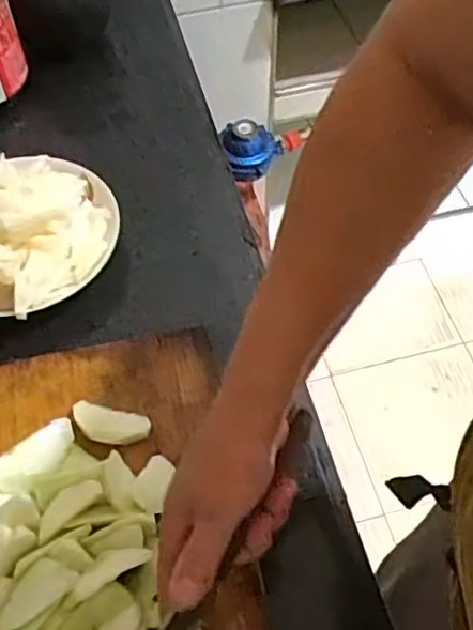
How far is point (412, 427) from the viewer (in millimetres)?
1407

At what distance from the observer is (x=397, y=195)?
1.244ft

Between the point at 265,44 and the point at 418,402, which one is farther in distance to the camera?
the point at 418,402

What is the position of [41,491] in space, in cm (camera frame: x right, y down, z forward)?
(-13.6, 12.3, 49.1)

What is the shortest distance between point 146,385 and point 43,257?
0.14 m

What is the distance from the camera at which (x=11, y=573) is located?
1.501 ft

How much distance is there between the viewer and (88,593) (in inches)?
17.57

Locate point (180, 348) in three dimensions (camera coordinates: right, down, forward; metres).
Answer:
(-0.046, 0.027, 0.576)

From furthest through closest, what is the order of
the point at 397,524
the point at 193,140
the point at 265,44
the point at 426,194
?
the point at 397,524, the point at 265,44, the point at 193,140, the point at 426,194

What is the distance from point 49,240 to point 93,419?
162mm

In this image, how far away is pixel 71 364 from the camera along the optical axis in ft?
1.88

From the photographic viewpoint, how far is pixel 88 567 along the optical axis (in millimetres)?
466

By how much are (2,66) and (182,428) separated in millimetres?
435

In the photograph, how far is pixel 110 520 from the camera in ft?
1.58

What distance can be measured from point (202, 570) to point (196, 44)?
0.77 metres

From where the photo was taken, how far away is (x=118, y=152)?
0.74 metres

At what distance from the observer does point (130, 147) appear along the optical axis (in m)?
0.75

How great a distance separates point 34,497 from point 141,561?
0.09m

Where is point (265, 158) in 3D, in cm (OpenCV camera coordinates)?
(3.8, -20.0, 88.9)

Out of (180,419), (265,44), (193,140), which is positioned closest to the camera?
(180,419)

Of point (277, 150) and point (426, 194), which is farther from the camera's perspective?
point (277, 150)

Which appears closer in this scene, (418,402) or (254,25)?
(254,25)

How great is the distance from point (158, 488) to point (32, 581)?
0.10 m
